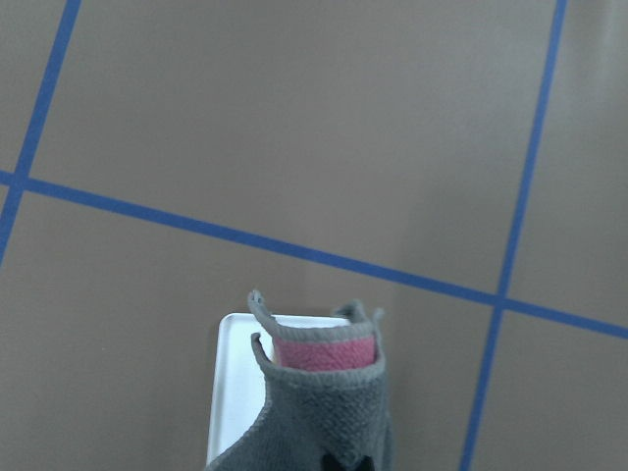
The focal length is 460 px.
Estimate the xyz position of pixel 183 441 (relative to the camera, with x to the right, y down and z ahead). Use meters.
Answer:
(-0.100, 0.155, 0.348)

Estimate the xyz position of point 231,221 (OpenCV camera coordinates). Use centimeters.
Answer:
(-6.6, -1.3, 36.2)

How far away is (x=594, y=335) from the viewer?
0.414m

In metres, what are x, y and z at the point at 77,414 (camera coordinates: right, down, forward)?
(-0.175, 0.130, 0.336)

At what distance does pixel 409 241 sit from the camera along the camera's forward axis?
38.7 cm

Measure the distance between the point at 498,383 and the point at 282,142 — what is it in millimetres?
277

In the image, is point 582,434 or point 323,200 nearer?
point 323,200

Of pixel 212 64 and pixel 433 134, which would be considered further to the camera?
pixel 433 134

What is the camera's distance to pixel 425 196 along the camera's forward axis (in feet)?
1.285

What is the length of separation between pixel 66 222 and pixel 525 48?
41.7 cm

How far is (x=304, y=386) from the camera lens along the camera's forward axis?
0.134m

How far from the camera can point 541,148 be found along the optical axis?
0.413 m

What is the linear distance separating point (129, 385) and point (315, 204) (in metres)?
0.199

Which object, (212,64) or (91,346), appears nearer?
(91,346)

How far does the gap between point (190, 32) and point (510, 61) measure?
280 millimetres

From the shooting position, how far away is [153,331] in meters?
0.348

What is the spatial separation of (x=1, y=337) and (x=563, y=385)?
460 mm

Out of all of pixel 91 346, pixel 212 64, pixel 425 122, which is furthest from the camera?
pixel 425 122

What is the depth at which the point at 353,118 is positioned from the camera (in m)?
0.383

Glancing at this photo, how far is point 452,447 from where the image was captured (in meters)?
0.386

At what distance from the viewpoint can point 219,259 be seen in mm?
359

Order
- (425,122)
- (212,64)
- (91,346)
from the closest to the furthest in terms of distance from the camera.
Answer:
(91,346) → (212,64) → (425,122)

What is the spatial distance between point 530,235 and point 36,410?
42.2 cm
